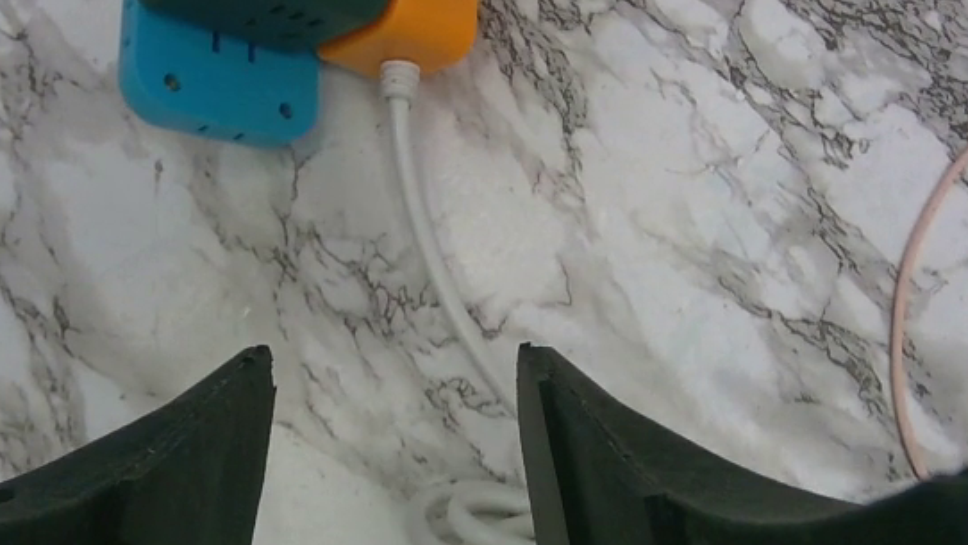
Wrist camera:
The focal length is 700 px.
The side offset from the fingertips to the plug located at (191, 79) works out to 6.7 centimetres to the left.
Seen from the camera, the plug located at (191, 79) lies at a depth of 22.0 centimetres.
